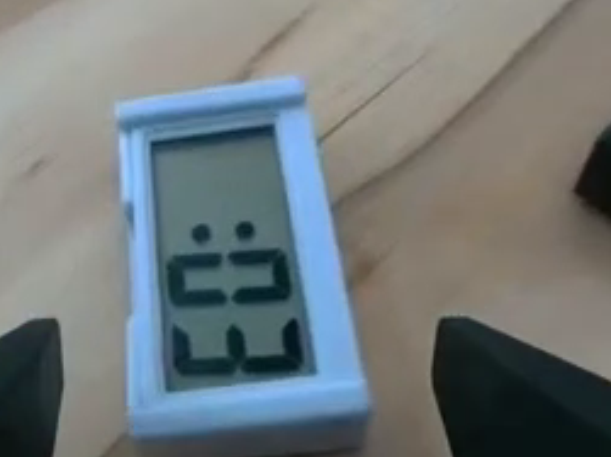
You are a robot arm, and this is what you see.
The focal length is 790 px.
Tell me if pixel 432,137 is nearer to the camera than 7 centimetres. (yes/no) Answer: No
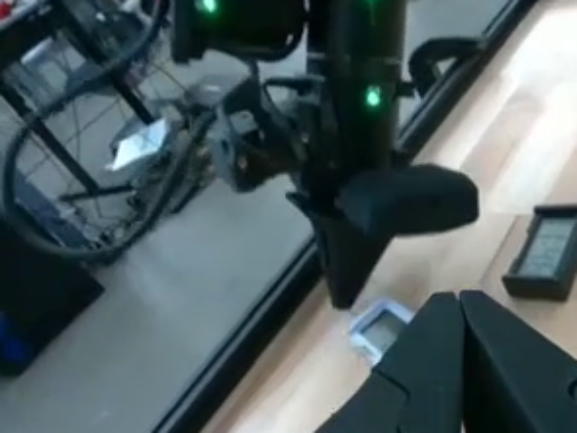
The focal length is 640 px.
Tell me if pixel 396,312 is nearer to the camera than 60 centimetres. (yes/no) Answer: Yes
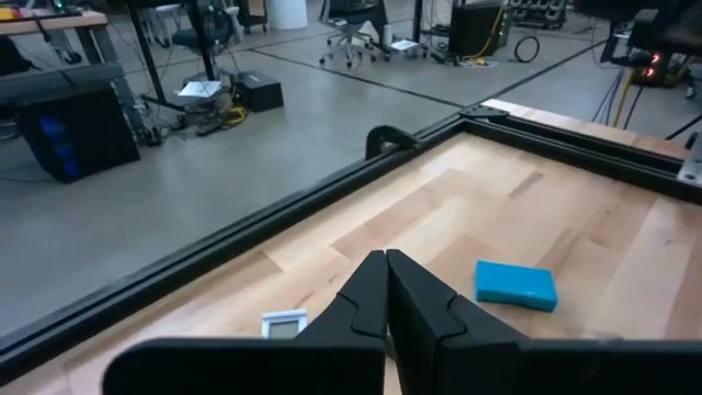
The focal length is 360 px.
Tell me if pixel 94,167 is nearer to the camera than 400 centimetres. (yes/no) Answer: Yes
